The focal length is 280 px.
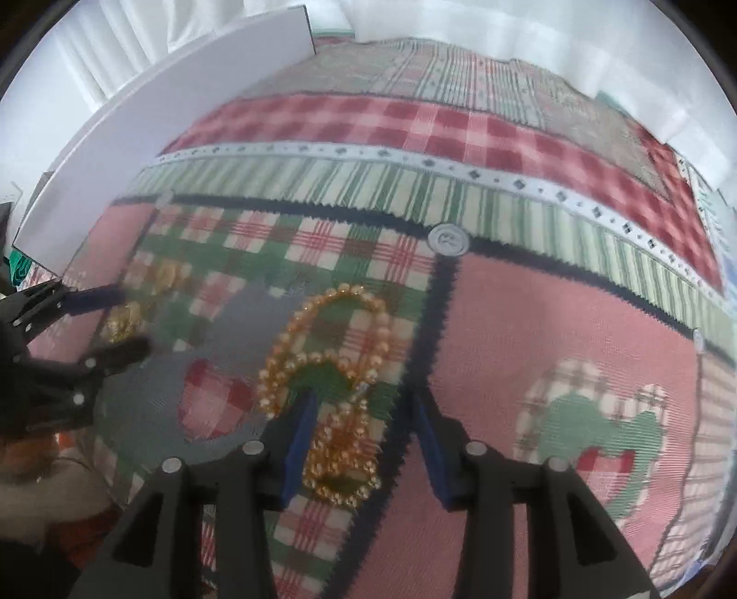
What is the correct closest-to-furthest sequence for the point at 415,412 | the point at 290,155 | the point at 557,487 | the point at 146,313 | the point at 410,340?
1. the point at 557,487
2. the point at 415,412
3. the point at 410,340
4. the point at 146,313
5. the point at 290,155

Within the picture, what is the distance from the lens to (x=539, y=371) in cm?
11.8

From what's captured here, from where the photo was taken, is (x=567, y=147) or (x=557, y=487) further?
(x=567, y=147)

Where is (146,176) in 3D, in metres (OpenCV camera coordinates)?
(-0.246, -0.160, 0.219)

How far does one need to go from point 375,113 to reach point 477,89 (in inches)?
5.11

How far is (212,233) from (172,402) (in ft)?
0.375

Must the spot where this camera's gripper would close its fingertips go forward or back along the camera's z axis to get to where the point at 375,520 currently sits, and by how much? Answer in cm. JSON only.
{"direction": "back", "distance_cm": 2.5}

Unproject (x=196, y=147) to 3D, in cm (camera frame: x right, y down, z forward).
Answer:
(-17.4, -17.8, 21.8)

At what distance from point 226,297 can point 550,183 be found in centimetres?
23.2

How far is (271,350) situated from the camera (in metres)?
0.137

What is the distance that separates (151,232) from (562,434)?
1.038ft

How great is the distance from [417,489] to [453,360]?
61 mm

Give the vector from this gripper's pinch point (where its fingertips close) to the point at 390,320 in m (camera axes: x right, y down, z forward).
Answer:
(0.012, -0.035, 0.006)

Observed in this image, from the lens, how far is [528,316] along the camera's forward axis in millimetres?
127

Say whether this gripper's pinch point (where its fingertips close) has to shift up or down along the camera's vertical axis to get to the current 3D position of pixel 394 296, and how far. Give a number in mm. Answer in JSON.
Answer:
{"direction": "up", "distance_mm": 47}

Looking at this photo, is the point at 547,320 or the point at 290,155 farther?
the point at 290,155

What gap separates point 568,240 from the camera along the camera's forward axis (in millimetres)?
139

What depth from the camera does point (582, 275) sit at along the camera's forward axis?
0.428 feet

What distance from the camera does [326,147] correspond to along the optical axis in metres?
0.187

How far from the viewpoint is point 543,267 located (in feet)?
0.443

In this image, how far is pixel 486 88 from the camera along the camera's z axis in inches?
8.27

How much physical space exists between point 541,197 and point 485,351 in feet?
0.390

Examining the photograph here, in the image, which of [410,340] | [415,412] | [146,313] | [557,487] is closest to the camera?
[557,487]

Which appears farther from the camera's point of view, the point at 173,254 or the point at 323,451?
the point at 173,254

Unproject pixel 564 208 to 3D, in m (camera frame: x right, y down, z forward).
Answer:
(0.137, -0.074, 0.147)

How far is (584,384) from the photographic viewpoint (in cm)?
11.2

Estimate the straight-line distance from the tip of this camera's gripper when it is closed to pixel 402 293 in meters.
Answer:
0.053
